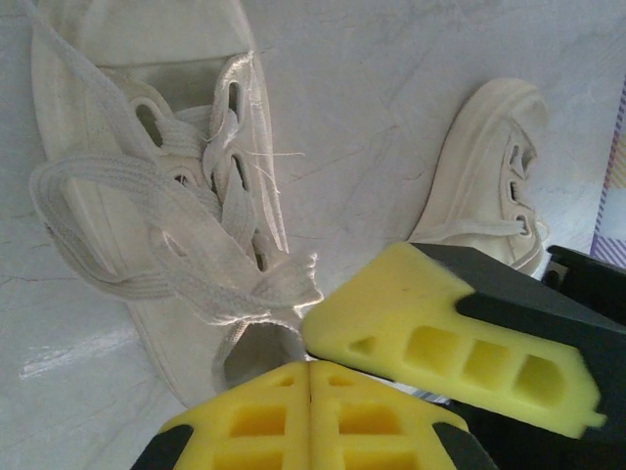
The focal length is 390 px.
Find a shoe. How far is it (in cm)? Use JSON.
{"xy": [155, 195], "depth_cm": 13.2}
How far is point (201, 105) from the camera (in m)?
0.162
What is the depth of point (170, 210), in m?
0.130
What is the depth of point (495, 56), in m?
0.355
